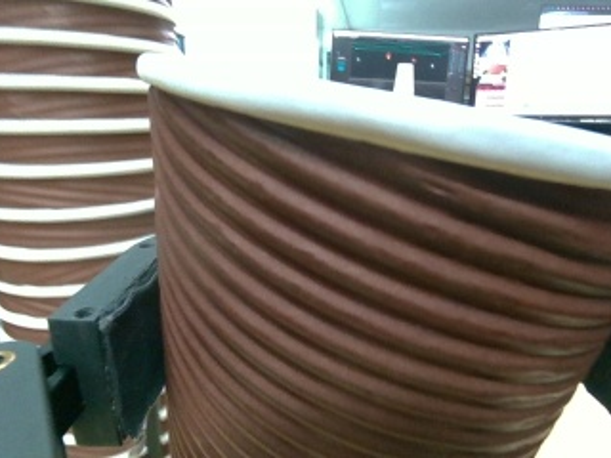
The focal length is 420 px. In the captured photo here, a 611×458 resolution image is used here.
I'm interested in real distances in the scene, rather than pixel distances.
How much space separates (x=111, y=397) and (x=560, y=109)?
1983 mm

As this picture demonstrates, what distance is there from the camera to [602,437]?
224mm

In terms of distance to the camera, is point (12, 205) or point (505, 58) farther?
point (505, 58)

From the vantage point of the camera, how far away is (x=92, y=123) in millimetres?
152

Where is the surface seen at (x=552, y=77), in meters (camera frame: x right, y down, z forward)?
(1.013, -0.622, 1.632)

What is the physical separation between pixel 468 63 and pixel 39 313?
1.931 m

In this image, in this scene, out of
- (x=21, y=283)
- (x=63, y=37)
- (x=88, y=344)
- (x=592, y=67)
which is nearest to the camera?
(x=88, y=344)

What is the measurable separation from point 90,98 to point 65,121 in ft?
0.038

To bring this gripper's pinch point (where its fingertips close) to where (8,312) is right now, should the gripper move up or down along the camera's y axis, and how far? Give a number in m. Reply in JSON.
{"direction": "down", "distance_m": 0.027}

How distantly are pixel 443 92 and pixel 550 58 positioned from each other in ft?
1.421

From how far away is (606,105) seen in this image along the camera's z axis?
157.8 cm

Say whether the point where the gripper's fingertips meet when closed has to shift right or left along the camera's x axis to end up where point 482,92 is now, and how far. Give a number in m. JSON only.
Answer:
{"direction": "right", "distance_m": 0.752}

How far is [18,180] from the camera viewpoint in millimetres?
153

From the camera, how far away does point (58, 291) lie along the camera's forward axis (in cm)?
16.1

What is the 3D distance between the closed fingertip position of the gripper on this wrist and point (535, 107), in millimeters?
1908

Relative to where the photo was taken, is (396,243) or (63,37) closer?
(396,243)

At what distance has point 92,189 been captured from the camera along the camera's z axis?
157 mm

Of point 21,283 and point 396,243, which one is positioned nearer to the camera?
point 396,243

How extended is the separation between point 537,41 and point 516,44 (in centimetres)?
7.9

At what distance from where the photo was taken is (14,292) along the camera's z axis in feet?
0.535

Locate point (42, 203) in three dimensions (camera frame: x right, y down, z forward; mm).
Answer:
(-94, -9, 154)

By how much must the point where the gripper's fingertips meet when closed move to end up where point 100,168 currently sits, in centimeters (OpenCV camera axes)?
(-9.0, -2.8, 4.4)

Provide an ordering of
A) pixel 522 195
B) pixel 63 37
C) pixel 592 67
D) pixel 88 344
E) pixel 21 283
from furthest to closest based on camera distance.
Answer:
1. pixel 592 67
2. pixel 21 283
3. pixel 63 37
4. pixel 88 344
5. pixel 522 195

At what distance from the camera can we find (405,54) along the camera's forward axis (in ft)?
5.826

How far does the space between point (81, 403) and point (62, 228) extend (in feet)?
0.349

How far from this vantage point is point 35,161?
0.496 feet

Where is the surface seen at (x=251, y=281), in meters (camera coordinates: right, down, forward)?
(-0.007, 0.007, 0.053)
